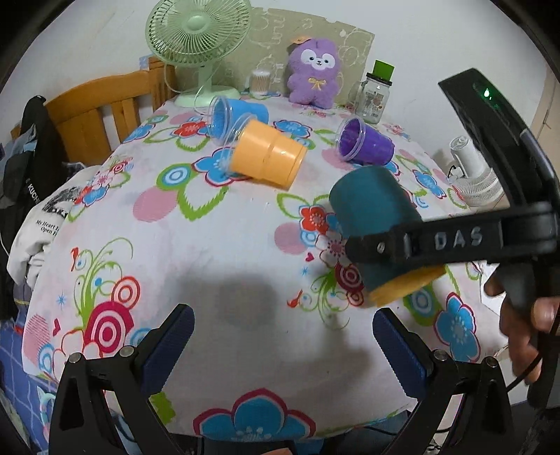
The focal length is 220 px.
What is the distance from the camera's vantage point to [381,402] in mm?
119

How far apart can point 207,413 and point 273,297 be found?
0.339 feet

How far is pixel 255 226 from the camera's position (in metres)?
0.21

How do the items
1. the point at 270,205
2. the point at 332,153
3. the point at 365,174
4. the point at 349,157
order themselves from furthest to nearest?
the point at 332,153 > the point at 349,157 > the point at 270,205 > the point at 365,174

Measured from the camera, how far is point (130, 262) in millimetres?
161

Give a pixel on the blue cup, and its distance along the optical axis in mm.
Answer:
[235, 116], 259 mm

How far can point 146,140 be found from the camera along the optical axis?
0.953ft

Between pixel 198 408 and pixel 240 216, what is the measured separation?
0.17 meters

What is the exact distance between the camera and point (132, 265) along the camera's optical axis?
15.9 cm

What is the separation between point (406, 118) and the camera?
591 millimetres

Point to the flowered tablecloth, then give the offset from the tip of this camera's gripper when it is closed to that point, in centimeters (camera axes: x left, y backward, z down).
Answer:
(224, 245), offset (5.1, -5.7, -3.4)

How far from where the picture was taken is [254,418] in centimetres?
10.7

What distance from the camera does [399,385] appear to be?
128 millimetres

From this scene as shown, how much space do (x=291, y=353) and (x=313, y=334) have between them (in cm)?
2.3

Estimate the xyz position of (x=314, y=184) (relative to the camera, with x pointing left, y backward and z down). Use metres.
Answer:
(-0.040, -0.261, -0.075)

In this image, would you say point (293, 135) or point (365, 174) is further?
point (293, 135)

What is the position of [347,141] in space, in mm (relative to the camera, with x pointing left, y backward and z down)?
(-107, -314, -170)

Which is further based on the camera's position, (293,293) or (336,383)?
(293,293)

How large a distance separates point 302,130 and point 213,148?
175mm
